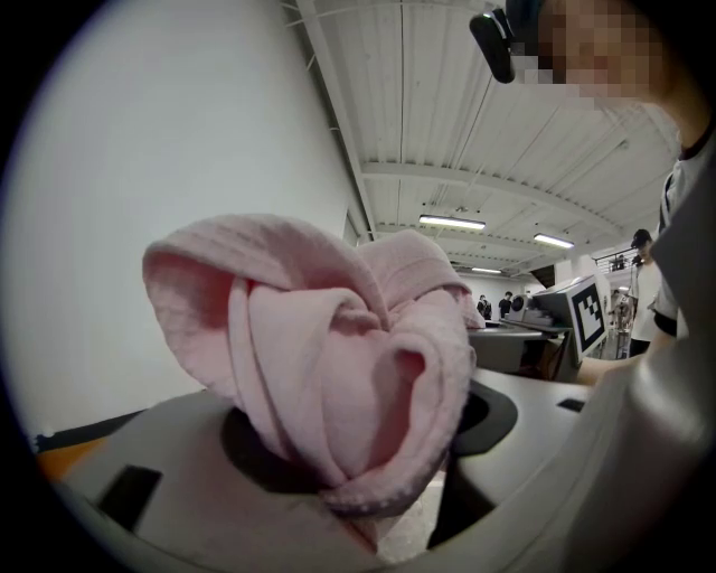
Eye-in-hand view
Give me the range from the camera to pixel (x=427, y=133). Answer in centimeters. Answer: Roughly 132.8 cm
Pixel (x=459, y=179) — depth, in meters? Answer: Roughly 1.705 m
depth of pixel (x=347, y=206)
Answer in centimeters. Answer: Roughly 206.6 cm
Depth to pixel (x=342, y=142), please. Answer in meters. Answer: Roughly 1.546 m
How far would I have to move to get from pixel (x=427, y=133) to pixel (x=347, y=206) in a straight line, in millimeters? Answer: Roughly 1262 mm
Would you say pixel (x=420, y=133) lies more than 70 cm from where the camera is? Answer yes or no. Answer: Yes
